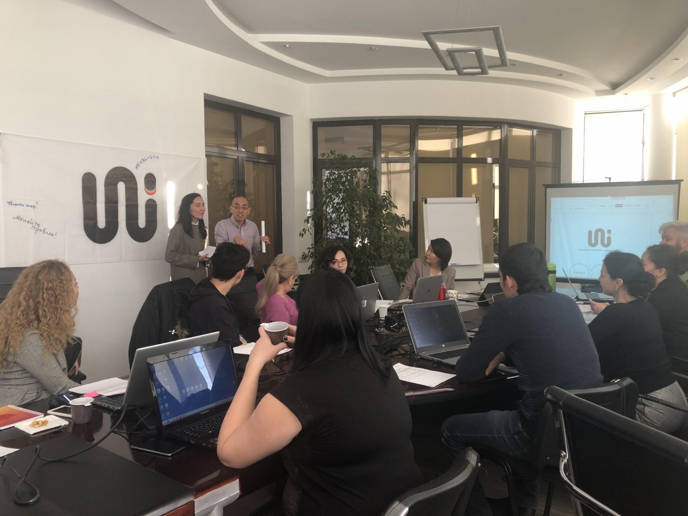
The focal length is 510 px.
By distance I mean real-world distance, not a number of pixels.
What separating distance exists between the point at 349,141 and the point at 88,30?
3730mm

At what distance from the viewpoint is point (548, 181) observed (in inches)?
340

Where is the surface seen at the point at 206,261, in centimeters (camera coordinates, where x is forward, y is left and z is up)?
(479, 128, -4)

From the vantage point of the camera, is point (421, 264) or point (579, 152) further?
point (579, 152)

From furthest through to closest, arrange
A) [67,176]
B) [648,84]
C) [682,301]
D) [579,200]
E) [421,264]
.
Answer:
1. [648,84]
2. [579,200]
3. [421,264]
4. [67,176]
5. [682,301]

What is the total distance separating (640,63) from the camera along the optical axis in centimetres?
686

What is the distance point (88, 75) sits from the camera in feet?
13.9

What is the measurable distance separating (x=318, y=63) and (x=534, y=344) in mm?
5209

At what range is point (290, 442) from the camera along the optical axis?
1.35m

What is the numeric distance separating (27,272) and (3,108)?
2.02m

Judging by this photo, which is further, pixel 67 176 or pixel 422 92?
pixel 422 92

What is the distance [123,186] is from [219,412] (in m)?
3.34

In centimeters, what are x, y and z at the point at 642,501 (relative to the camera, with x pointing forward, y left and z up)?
(108, -63, -51)

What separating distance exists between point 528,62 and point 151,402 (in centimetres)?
631

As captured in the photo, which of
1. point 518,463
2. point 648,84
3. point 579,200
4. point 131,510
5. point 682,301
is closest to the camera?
point 131,510

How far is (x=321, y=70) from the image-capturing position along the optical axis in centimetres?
659

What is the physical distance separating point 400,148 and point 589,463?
6.42m

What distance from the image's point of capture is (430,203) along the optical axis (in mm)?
7109

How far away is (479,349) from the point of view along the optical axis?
2.20 meters

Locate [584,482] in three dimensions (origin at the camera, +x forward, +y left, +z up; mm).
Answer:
(1246, -586, -547)

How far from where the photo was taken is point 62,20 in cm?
401

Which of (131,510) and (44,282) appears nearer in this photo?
(131,510)

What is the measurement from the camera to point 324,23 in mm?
5320
